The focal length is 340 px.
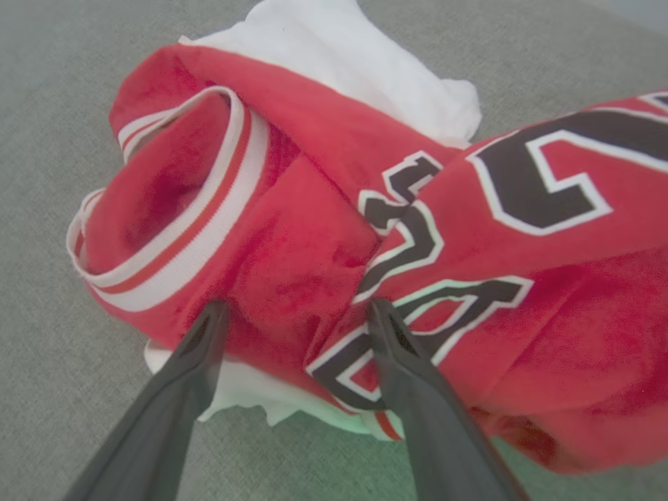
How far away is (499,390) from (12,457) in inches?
7.85

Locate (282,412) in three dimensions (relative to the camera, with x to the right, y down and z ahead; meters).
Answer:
(-0.018, 0.059, 0.124)

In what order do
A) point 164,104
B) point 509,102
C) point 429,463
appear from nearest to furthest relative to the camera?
point 429,463
point 164,104
point 509,102

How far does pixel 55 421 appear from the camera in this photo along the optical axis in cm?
13.6

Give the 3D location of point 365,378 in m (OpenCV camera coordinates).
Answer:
(0.009, 0.036, 0.099)

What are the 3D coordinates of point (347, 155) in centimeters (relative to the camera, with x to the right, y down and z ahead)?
(0.4, -2.9, 10.8)

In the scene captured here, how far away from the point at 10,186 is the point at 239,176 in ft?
0.561

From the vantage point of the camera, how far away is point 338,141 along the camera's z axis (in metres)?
0.108

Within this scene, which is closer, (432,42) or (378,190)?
(378,190)

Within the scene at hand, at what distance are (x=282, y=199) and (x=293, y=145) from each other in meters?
0.021

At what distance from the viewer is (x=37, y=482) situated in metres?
0.130

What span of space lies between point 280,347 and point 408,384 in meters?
0.044

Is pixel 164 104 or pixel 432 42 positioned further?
pixel 432 42

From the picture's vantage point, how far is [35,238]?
0.532 feet

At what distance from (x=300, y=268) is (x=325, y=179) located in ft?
0.097

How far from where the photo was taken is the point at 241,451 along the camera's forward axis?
0.416ft

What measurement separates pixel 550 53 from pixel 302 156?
6.84 inches

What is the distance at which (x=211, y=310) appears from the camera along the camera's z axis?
0.304ft

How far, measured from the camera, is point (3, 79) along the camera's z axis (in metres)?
0.206

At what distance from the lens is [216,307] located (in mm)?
94

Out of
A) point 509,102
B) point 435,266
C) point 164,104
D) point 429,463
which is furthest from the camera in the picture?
point 509,102

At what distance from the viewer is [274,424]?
0.415 ft

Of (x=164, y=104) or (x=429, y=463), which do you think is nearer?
(x=429, y=463)
